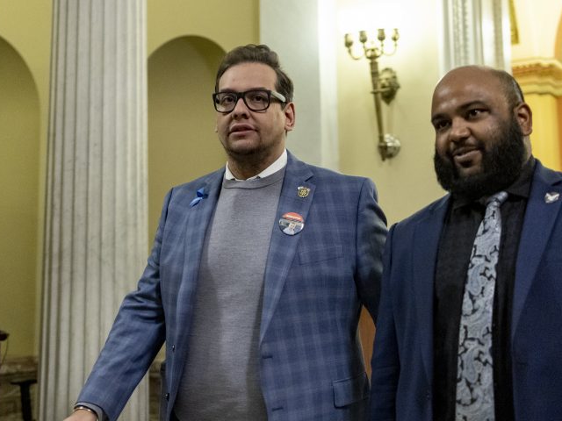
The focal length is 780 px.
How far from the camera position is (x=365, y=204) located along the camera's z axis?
1.78 m

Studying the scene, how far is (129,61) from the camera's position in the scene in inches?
145

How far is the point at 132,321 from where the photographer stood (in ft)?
5.93

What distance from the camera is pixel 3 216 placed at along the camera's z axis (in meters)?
6.40

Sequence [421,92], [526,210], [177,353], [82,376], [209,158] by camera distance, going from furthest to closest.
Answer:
[209,158]
[421,92]
[82,376]
[177,353]
[526,210]

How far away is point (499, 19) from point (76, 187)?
11.6 ft

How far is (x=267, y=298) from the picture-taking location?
1627 mm

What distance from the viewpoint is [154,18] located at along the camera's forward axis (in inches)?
239

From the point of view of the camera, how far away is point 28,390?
17.9 feet

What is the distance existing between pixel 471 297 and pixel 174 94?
543cm

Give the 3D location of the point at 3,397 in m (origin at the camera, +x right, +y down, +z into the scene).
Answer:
(-2.11, 1.43, 5.96)

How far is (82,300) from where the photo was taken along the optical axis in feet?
11.4

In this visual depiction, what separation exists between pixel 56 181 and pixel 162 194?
10.1 ft

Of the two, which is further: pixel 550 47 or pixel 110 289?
pixel 550 47

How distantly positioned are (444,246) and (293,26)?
4559 millimetres

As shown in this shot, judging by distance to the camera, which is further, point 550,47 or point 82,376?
point 550,47

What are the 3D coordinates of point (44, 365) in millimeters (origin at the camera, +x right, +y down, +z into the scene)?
(-1052, 689, 3481)

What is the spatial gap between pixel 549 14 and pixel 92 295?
24.3 ft

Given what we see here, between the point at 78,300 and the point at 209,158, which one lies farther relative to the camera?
the point at 209,158

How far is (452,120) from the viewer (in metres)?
1.48

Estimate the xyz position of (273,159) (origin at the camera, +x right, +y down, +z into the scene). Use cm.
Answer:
(-2, -12, 178)

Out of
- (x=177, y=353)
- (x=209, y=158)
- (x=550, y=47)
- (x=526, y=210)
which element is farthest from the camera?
(x=550, y=47)

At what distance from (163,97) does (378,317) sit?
206 inches
